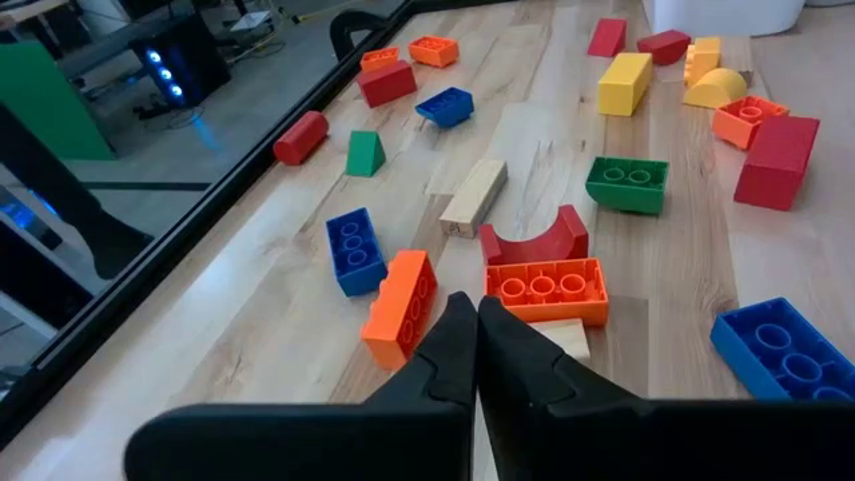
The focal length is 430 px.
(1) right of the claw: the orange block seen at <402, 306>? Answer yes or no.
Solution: no
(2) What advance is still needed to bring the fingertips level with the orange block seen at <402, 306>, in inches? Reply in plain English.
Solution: 4 inches or so.
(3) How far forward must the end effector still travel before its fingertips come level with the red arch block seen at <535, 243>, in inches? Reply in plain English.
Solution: Estimated 7 inches.
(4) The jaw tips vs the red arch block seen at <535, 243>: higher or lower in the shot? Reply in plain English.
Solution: The jaw tips are lower in the shot.
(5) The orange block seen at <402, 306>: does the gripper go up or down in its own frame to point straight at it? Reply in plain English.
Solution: Shift down.
